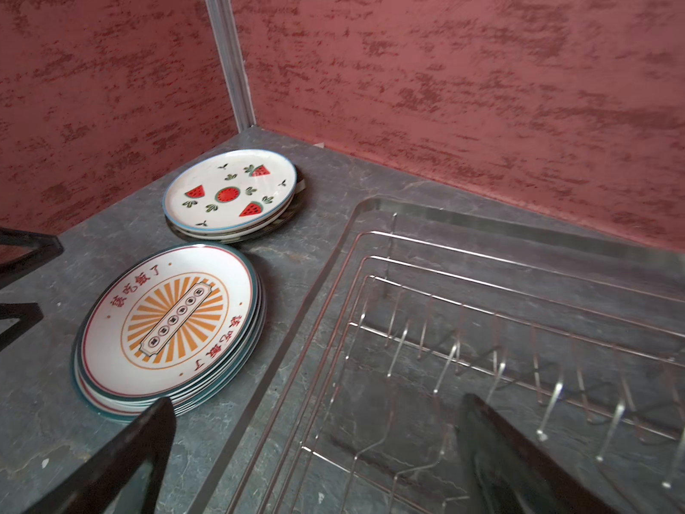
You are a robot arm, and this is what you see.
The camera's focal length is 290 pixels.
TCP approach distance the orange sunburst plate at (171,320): 19.2 cm
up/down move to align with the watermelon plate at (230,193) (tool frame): down 4.3 cm
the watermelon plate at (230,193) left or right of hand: left
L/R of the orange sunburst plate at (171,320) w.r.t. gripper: left
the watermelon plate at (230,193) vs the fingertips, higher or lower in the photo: higher
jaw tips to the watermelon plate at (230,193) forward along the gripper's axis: 38.5 cm
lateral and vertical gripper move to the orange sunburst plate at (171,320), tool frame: left 15.1 cm and down 12.1 cm
